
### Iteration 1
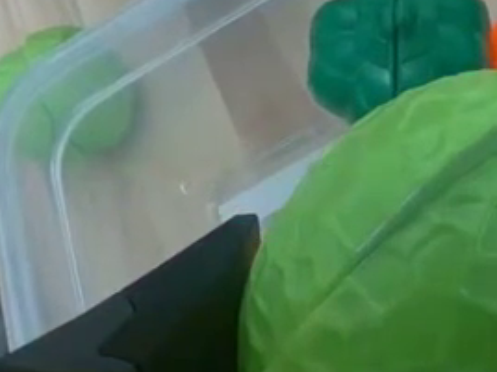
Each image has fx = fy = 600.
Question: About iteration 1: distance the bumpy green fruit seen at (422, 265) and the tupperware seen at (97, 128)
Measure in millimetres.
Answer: 180mm

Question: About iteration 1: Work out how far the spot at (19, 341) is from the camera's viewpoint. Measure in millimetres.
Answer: 153mm


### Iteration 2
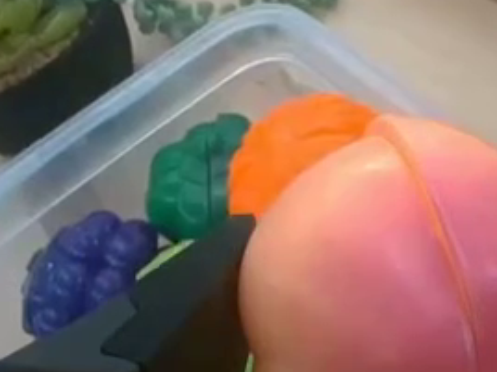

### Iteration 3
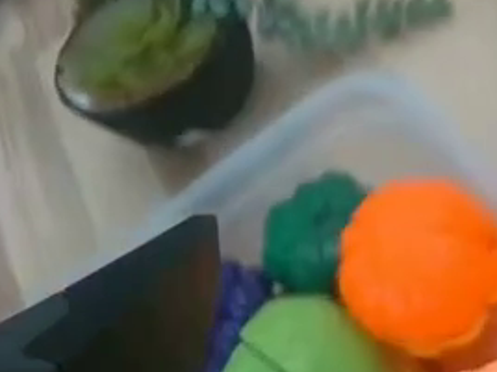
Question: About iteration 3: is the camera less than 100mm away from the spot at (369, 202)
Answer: nope

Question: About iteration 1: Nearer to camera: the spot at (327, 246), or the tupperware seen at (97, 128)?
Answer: the spot at (327, 246)

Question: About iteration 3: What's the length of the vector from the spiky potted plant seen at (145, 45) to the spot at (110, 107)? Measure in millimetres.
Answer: 34mm

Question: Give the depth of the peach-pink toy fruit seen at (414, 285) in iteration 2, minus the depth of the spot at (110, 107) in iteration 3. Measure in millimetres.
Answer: -214mm

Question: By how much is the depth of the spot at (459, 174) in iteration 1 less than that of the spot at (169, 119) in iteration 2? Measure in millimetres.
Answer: 146mm

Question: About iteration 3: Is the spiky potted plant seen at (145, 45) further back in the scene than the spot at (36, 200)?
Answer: nope

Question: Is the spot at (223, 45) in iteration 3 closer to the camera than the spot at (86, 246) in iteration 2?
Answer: nope

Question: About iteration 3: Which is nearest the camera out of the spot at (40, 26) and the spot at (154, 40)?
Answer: the spot at (154, 40)

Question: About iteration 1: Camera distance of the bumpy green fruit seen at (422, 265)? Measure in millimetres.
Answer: 64mm

